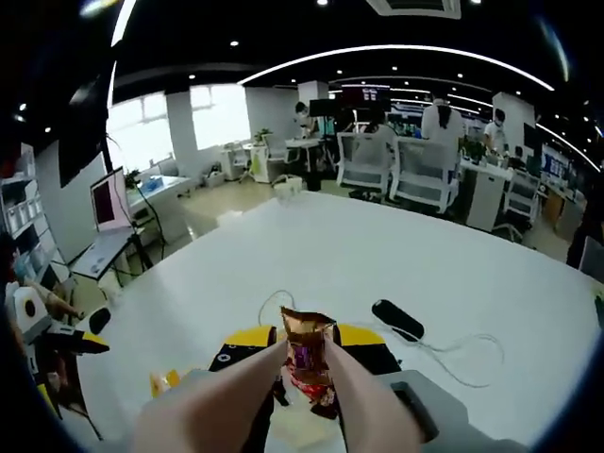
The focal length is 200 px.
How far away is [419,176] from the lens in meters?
1.34

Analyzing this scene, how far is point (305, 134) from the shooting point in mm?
4293

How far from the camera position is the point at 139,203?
1.36 meters

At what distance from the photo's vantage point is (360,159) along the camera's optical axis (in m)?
1.72

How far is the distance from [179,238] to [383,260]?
8.405 feet

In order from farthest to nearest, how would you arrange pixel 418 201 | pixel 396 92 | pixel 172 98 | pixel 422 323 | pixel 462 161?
pixel 396 92 → pixel 172 98 → pixel 462 161 → pixel 418 201 → pixel 422 323

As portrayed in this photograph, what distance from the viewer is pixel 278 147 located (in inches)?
134.15

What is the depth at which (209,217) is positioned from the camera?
8.940 ft

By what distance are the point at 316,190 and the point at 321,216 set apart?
2.66 metres

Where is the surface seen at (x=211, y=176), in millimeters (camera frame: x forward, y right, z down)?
(4107, -2151, -1301)

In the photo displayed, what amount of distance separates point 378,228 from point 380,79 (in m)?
6.03

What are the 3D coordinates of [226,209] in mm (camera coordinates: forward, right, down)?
(2901, -1226, -363)

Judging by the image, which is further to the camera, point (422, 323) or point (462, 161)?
point (462, 161)

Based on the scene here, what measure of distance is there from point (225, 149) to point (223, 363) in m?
4.93

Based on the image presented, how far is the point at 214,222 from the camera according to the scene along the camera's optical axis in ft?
8.44

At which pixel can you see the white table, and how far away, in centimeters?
(330, 255), 52.9 centimeters

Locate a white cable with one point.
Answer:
(426,346)

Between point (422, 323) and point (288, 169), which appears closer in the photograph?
point (422, 323)

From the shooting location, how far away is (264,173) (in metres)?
3.70
